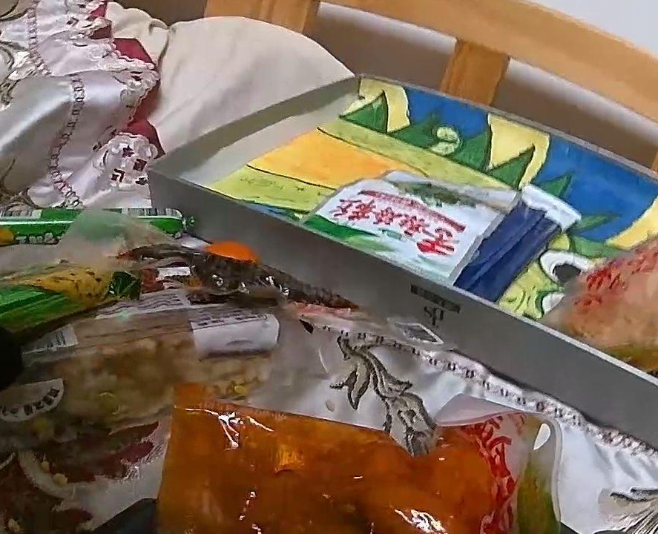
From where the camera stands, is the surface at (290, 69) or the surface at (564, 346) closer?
the surface at (564, 346)
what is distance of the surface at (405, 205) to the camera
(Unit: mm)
approx. 313 millimeters
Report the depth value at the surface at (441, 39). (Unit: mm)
approx. 448 millimeters
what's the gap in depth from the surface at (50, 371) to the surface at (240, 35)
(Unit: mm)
approx. 313 millimeters
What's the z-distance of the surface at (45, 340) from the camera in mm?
approx. 155 millimeters
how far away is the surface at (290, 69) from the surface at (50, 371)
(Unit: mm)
approx. 367 millimeters
